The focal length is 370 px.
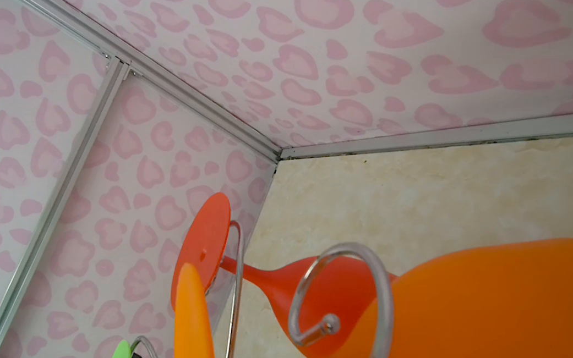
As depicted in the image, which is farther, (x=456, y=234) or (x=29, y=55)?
(x=29, y=55)

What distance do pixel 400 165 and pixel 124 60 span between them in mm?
523

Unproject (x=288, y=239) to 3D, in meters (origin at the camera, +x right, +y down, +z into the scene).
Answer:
(-0.002, 0.108, 0.705)

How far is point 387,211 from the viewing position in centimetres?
57.1

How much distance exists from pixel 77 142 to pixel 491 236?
65.0cm

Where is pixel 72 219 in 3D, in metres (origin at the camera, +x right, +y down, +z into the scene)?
(-0.420, 0.074, 0.653)

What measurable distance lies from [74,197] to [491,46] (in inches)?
26.48

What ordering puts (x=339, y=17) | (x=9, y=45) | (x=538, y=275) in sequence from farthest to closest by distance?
(x=9, y=45)
(x=339, y=17)
(x=538, y=275)

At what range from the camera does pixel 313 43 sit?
0.517 m

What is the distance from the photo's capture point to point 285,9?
0.478 meters

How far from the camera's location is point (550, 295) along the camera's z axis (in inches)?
5.30

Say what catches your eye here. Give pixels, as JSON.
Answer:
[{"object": "curled wire hook", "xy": [385, 324]}]

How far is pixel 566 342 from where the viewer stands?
127 millimetres

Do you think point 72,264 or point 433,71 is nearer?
point 433,71

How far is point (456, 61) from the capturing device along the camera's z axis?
1.529 feet

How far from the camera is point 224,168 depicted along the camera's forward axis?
85.1 centimetres

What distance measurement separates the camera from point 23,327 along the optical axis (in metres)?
0.602

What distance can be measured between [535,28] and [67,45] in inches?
26.98
